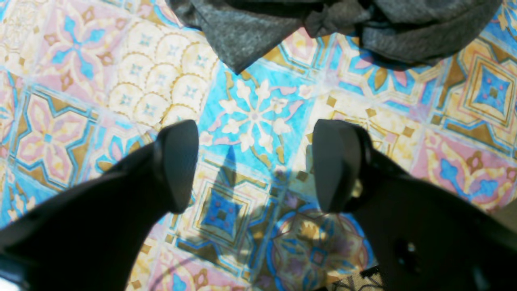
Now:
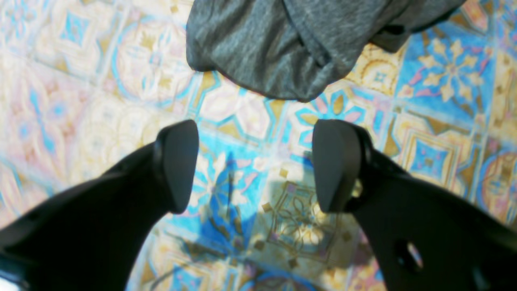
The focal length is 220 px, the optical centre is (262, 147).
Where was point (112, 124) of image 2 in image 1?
[151, 50]
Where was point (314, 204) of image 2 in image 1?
hidden
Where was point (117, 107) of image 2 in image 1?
[156, 32]
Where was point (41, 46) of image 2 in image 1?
out of view
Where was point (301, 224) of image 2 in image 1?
hidden
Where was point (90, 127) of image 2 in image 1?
[129, 53]
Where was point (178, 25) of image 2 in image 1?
out of view
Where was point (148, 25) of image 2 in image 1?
out of view
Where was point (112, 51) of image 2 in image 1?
out of view
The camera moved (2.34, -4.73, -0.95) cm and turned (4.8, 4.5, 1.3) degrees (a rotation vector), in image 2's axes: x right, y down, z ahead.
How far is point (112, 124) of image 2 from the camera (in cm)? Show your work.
Match in image 1: (151, 50)
Lens distortion: small
Without the rotation = (151, 50) rotated by (-4.8, -4.5, -1.3) degrees = (130, 70)
Parallax in y = 70 - 124 = -54 px
Pixels from centre = 70 - 147 = -77 px
Depth = (focal length * move down - pixels from centre * move ahead) / parallax = (220 * (-4.73) - (-77) * (-0.95)) / (-54) = (-1040.6 - 73.15) / (-54) = -1113.75 / (-54) = 20.6 cm
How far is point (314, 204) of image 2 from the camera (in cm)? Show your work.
Match in image 1: hidden, so can't triangulate
Depth ≈ 20.0 cm
